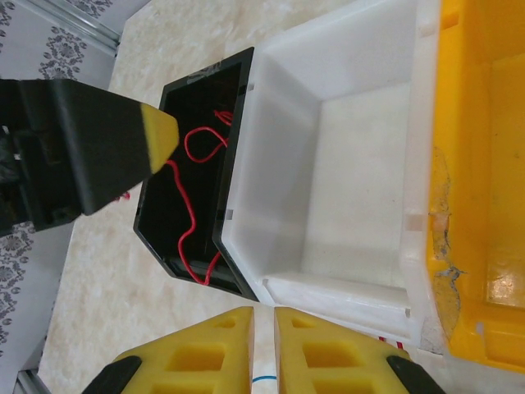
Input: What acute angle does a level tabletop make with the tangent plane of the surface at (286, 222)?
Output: 90 degrees
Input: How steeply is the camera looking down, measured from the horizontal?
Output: 46 degrees
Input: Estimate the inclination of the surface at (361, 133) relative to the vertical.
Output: 89 degrees
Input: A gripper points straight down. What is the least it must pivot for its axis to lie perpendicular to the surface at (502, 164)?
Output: 1 degree
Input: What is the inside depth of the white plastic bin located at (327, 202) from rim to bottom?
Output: 76 millimeters
